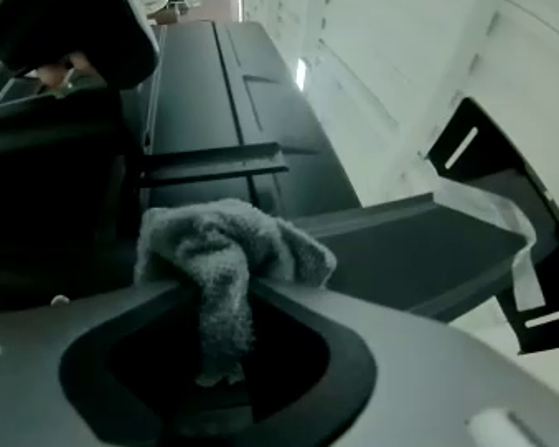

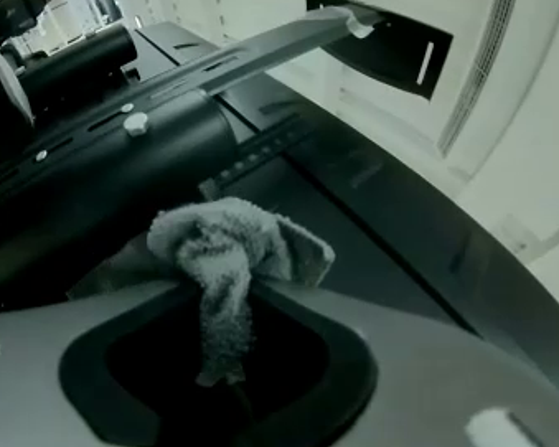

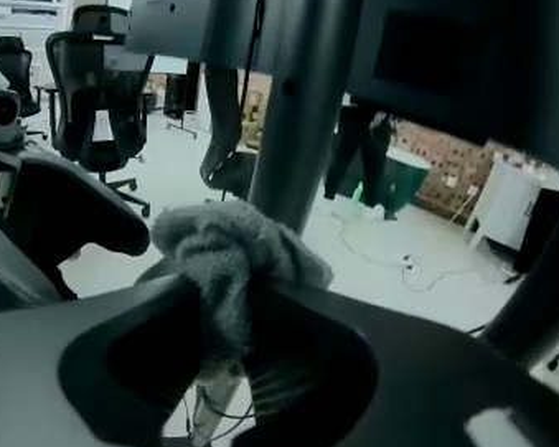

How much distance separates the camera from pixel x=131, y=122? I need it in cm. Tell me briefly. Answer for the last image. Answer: Depth: 107.3 centimetres.
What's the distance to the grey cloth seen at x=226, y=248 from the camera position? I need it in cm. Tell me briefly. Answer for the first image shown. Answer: It's roughly 10.0 centimetres from the lens.
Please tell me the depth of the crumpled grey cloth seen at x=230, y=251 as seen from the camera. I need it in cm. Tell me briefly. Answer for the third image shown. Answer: Looks like 9.7 centimetres.
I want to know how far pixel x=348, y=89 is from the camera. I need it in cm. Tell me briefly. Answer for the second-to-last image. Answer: Looks like 169.9 centimetres.
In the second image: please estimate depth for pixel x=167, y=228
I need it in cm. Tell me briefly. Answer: Close to 10.0 centimetres.
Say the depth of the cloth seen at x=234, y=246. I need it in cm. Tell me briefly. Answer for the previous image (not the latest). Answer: About 10.2 centimetres from the camera.
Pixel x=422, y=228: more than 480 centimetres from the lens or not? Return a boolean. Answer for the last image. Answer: False
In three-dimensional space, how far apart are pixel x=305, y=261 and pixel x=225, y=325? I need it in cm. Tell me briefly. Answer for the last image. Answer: 4.3 centimetres or so.
